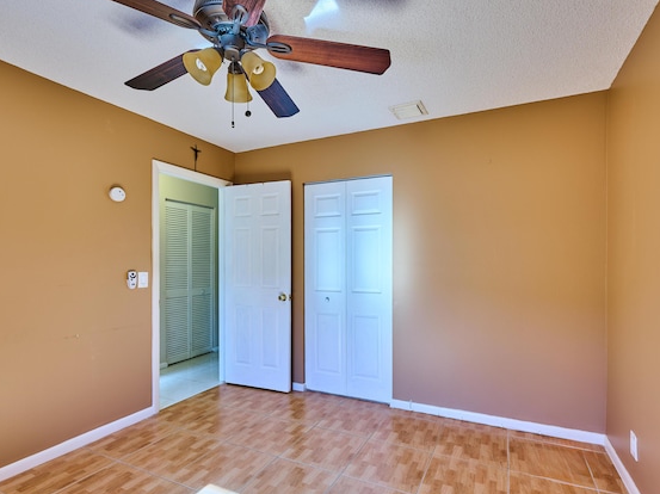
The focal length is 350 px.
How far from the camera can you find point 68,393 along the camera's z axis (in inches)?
96.0

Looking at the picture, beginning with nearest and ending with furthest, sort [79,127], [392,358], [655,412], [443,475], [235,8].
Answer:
[235,8]
[655,412]
[443,475]
[79,127]
[392,358]

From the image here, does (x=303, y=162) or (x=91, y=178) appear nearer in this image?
(x=91, y=178)

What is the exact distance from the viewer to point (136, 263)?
2922mm

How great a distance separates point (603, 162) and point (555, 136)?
14.5 inches

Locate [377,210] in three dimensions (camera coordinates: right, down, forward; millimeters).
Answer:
(442, -328, 3193)

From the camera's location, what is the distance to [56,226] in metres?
2.42

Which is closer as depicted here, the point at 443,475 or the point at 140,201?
the point at 443,475

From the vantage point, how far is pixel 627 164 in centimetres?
203

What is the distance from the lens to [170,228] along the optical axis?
446 cm

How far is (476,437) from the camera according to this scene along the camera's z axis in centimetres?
253

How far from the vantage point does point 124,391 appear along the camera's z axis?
2.79m

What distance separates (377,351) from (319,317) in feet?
2.19

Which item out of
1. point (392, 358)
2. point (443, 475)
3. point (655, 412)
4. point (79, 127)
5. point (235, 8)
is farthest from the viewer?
point (392, 358)

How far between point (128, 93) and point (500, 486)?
3.56 meters

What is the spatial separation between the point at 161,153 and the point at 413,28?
7.70 feet

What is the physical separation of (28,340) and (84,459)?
2.83 feet

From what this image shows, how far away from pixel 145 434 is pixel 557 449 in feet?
9.84

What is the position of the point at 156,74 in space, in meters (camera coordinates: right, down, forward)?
(-0.82, -0.82, 1.72)

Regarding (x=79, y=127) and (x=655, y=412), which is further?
(x=79, y=127)

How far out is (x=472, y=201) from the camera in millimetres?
2819

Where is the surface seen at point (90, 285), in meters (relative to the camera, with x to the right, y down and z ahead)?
(-1.75, 0.29, 2.60)

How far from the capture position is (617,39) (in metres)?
1.88
